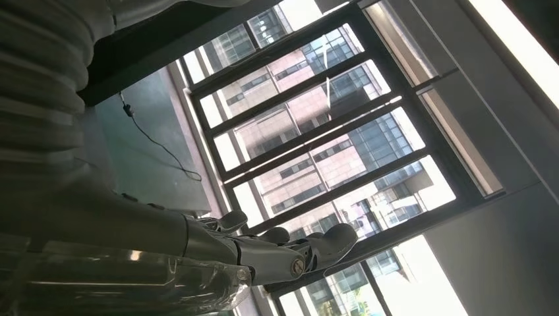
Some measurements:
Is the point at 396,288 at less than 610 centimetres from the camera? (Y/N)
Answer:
Y
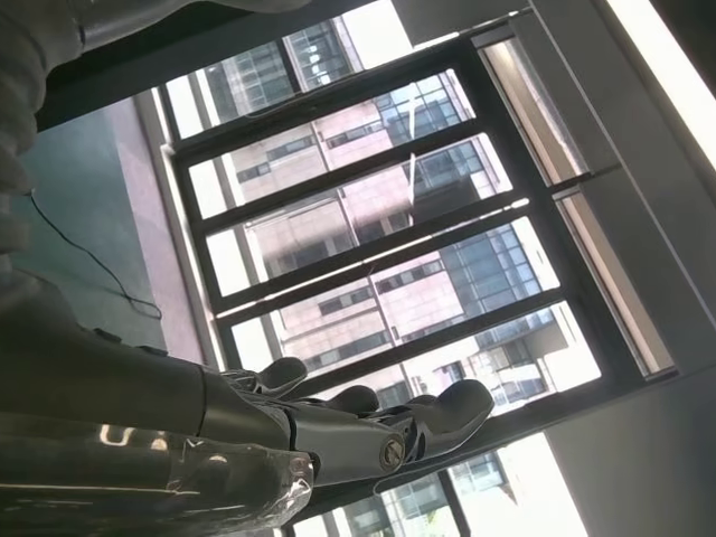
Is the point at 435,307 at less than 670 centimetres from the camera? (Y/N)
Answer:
Y
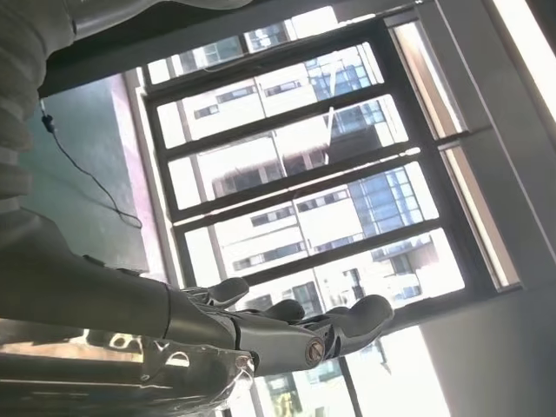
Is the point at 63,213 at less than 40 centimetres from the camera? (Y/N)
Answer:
N
